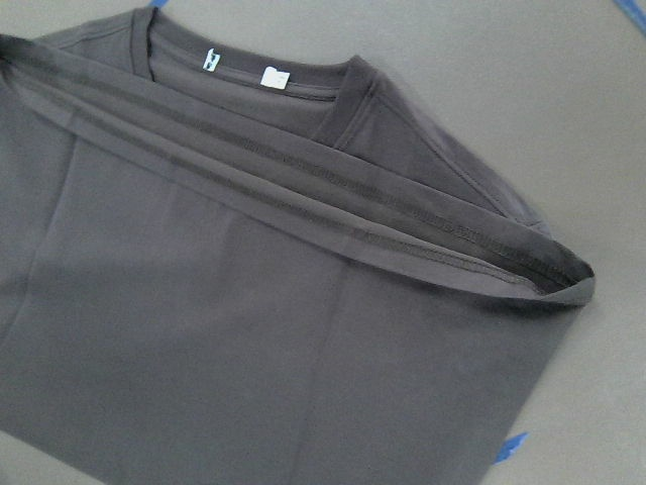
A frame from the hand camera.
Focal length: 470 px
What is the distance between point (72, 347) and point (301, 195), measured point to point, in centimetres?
24.1 centimetres
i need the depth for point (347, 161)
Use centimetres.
31.1 centimetres
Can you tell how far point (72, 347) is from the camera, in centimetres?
39.4 centimetres
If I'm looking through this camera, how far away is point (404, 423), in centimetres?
31.6 centimetres
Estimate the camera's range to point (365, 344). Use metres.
0.324 metres
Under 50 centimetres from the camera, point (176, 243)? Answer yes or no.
yes
